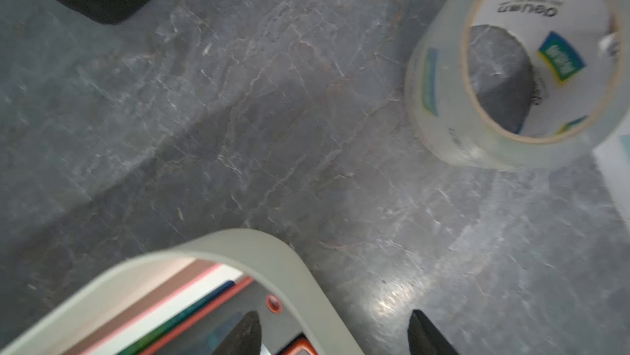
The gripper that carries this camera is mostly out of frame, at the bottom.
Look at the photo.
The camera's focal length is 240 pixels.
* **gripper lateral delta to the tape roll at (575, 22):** 12.8 centimetres to the right
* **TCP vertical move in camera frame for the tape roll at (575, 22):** Up
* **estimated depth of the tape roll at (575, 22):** 13.2 centimetres
